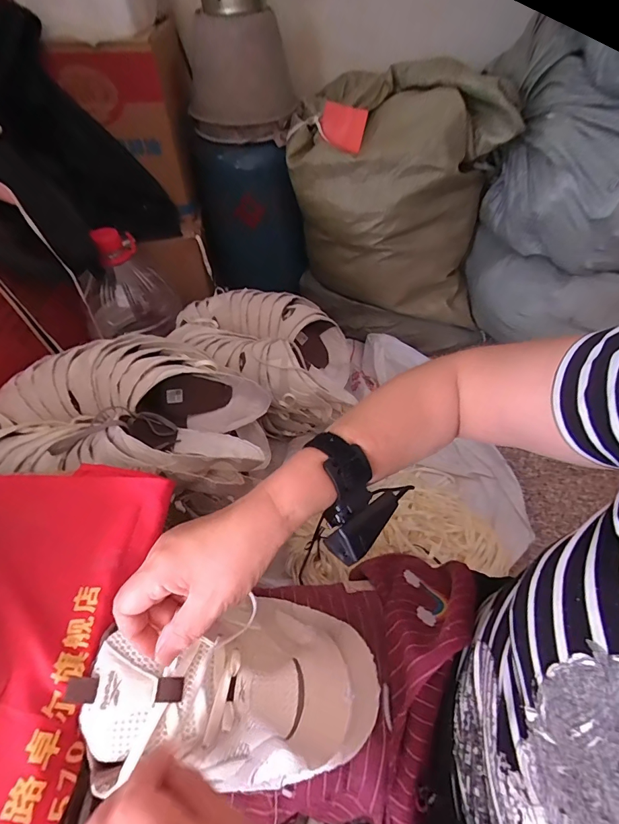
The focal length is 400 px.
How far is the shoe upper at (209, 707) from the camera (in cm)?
31.1
